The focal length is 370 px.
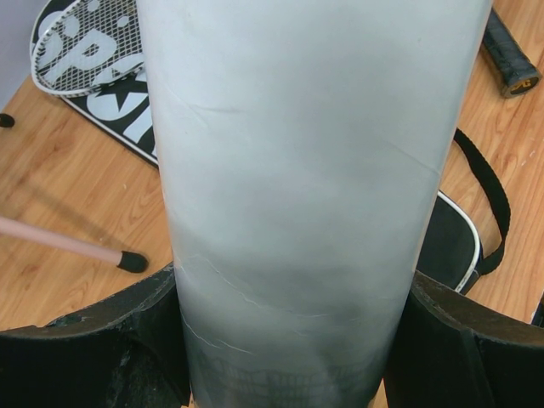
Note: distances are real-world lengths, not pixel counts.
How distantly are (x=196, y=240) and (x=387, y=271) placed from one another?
41mm

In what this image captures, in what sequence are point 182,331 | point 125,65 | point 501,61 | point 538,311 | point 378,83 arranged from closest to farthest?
point 378,83 → point 182,331 → point 538,311 → point 501,61 → point 125,65

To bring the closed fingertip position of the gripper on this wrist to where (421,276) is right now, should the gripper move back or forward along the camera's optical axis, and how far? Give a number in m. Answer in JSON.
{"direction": "back", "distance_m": 0.045}

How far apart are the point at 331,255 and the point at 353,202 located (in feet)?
0.038

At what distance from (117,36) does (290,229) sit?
55.0 centimetres

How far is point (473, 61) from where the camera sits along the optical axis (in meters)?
0.065

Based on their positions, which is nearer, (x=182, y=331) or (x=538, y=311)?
(x=182, y=331)

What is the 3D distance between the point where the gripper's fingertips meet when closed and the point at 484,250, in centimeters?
20.7

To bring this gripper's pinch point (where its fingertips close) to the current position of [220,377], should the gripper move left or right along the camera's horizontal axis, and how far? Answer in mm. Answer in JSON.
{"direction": "left", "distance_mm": 21}

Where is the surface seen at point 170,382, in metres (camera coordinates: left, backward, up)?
(0.027, -0.099, -0.048)

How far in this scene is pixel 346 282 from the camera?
0.074m

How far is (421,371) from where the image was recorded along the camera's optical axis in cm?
8.8

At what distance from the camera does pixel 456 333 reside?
6.9 centimetres

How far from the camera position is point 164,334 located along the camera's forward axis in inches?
3.65

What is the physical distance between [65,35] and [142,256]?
0.381 meters

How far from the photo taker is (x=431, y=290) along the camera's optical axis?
0.094 m

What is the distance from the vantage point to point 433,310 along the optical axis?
82 millimetres

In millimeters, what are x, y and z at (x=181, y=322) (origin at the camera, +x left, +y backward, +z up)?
(25, -104, -33)

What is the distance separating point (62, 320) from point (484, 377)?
80mm

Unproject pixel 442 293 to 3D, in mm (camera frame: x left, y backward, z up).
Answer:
(-44, -92, -23)

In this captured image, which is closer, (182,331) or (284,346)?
(284,346)

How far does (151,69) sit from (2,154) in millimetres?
581

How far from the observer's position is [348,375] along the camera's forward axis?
0.089 meters

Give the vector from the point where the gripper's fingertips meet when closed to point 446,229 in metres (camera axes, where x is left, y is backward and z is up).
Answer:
(-0.127, -0.125, -0.001)

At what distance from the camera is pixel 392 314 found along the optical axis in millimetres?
87

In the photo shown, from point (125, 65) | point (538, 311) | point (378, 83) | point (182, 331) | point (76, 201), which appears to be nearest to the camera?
point (378, 83)

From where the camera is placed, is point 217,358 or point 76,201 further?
point 76,201
